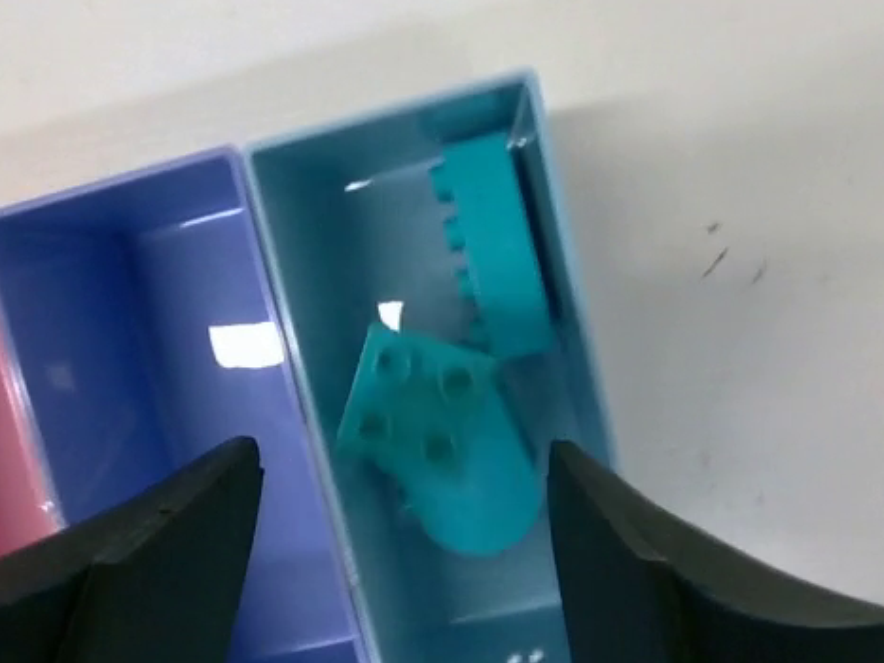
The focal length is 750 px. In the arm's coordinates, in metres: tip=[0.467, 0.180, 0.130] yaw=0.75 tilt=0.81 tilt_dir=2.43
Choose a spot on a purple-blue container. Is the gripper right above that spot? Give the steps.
Purple-blue container: pixel (129, 283)
Where the gripper would land: (439, 413)
Gap right in the image ~ -0.110 m
Gap up in the image ~ 0.040 m
Image right, in the arm's axes = (cos(yaw), sin(yaw)) = (cos(0.75), sin(0.75)) = (0.732, 0.682)
Image up, in the arm's axes = (-sin(yaw), cos(yaw)) = (-0.682, 0.732)
Move = gap right * image right + gap up * image up = -0.110 * (0.732, 0.682) + 0.040 * (-0.682, 0.732) = (-0.108, -0.046) m
Target = tip + move = (0.467, 0.180) + (-0.108, -0.046) = (0.359, 0.134) m
Distance to move = sqrt((-0.108)**2 + (-0.046)**2) = 0.117 m
Lined up (within 0.02 m)? 0.117 >= 0.02, so no
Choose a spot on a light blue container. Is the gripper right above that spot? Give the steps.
Light blue container: pixel (464, 631)
Where the gripper would land: (439, 413)
Gap right in the image ~ 0.006 m
Gap up in the image ~ -0.079 m
Image right, in the arm's axes = (cos(yaw), sin(yaw)) = (cos(0.75), sin(0.75)) = (0.732, 0.682)
Image up, in the arm's axes = (-sin(yaw), cos(yaw)) = (-0.682, 0.732)
Move = gap right * image right + gap up * image up = 0.006 * (0.732, 0.682) + (-0.079) * (-0.682, 0.732) = (0.058, -0.054) m
Target = tip + move = (0.467, 0.180) + (0.058, -0.054) = (0.525, 0.126) m
Distance to move = sqrt(0.058**2 + (-0.054)**2) = 0.079 m
Lined up (within 0.02 m)? 0.079 >= 0.02, so no
